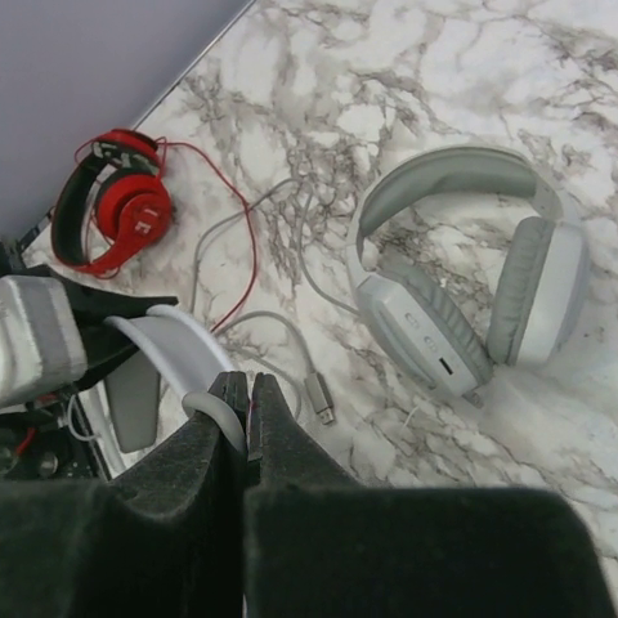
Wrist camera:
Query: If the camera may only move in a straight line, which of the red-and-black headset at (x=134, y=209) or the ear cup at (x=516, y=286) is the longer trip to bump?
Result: the red-and-black headset
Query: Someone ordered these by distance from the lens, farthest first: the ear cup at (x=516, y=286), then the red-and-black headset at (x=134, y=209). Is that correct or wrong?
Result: wrong
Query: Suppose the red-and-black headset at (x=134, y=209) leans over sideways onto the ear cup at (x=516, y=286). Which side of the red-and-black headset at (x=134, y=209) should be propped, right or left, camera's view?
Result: right
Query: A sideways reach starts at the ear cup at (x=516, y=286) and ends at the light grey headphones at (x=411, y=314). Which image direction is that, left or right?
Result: left
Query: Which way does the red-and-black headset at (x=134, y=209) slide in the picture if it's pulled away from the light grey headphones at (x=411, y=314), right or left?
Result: left
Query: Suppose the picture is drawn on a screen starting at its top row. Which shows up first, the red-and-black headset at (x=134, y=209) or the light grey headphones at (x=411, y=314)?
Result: the red-and-black headset
